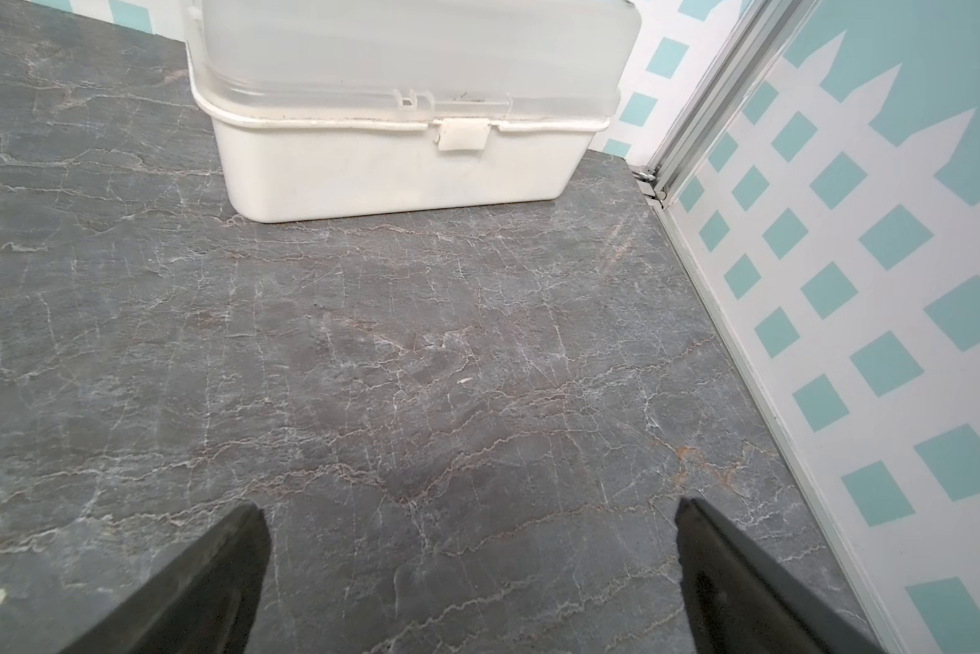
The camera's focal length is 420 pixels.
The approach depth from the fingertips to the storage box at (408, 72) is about 18.1cm.
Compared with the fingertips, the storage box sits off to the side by 3.3cm to the left.
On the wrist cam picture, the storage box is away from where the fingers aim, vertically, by 9.0cm up.
